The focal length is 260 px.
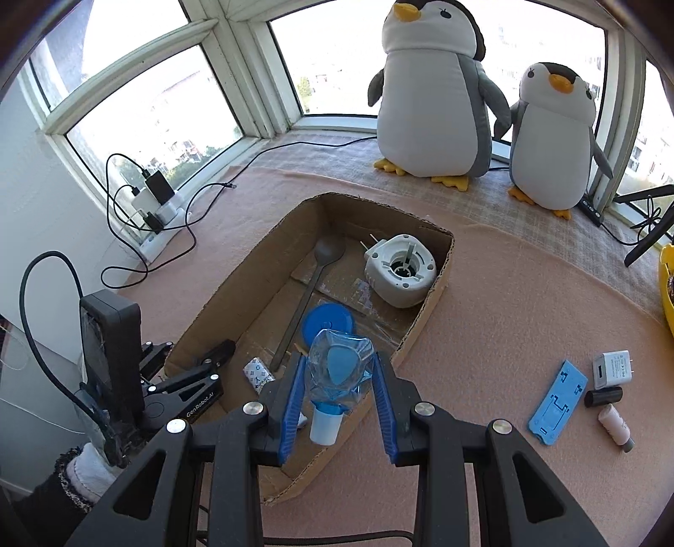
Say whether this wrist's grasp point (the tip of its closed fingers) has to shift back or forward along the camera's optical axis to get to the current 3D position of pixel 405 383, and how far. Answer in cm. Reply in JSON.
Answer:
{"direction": "back", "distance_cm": 3.5}

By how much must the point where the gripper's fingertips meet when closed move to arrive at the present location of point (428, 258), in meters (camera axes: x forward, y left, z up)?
(0.079, -0.075, 0.065)

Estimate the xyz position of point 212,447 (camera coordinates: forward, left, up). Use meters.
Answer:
(0.064, 0.039, -0.049)

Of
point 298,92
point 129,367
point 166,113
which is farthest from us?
point 298,92

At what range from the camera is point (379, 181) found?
1.196 ft

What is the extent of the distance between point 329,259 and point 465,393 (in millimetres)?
194

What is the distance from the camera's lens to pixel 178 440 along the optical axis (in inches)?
2.28

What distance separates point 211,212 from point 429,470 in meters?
0.51

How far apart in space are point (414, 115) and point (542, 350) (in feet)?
1.03

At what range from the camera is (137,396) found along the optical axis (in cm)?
13.1

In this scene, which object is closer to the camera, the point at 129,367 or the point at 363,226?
the point at 129,367

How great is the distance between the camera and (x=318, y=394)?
0.361ft

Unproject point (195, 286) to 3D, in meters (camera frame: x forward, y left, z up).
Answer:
(0.339, 0.208, 0.008)

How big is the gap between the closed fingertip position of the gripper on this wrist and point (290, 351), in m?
0.13

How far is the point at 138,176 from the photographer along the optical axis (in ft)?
1.20

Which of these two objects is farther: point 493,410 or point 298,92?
point 298,92

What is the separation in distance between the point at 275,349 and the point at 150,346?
0.14 metres

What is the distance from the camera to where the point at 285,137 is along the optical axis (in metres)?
0.54

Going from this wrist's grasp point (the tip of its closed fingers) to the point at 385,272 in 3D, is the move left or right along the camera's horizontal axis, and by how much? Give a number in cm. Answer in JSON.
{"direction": "right", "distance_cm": 3.6}

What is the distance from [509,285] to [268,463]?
0.27 metres

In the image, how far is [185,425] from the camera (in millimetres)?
65

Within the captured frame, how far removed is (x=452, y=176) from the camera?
1.071ft

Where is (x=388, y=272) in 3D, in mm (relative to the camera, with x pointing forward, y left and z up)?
(208, -41, 17)

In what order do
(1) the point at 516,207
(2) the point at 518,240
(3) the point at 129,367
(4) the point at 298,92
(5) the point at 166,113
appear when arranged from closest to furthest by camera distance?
(3) the point at 129,367
(2) the point at 518,240
(1) the point at 516,207
(5) the point at 166,113
(4) the point at 298,92

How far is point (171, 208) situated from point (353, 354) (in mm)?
481

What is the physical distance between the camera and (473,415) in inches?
7.12
